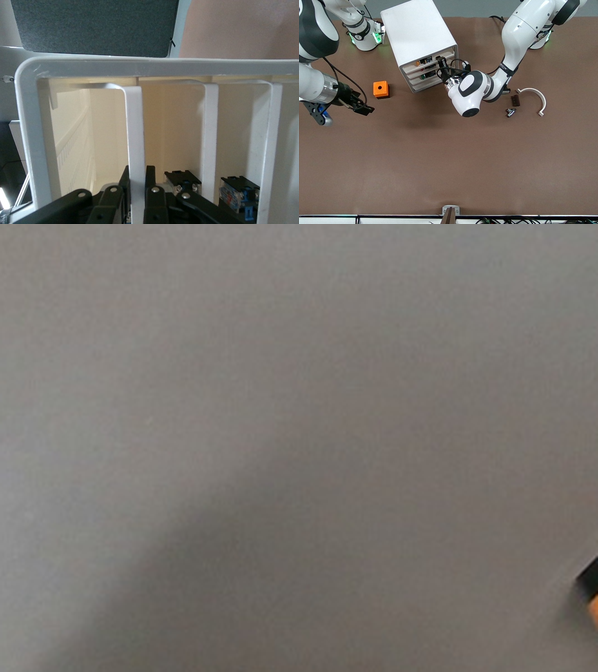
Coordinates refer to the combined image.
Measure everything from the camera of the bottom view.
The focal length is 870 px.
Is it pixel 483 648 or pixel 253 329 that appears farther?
pixel 483 648

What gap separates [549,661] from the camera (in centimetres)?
50.8

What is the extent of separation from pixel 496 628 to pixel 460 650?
0.083 ft

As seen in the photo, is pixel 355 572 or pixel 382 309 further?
pixel 355 572

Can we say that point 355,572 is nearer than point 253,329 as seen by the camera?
No

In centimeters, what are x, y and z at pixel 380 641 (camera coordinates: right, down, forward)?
(4.9, 11.6, 50.9)

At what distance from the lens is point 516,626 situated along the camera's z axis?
0.502 meters

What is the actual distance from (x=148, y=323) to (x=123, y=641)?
7.59 inches

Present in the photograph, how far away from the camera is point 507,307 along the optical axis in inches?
17.76

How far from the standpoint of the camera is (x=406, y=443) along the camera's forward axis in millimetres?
474

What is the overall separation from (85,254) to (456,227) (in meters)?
0.185

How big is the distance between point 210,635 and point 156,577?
0.049 m

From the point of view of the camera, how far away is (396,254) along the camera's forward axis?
0.446 meters

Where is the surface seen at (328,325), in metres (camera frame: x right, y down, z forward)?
(0.015, -0.062, 0.457)

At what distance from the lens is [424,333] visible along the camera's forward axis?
457mm

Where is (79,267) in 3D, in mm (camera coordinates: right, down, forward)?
(-112, -91, 453)

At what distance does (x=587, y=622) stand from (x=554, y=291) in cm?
19.1

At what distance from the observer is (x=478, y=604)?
499 millimetres

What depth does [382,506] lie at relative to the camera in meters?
0.484

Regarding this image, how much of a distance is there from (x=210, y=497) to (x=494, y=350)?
172 mm

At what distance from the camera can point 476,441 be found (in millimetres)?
472
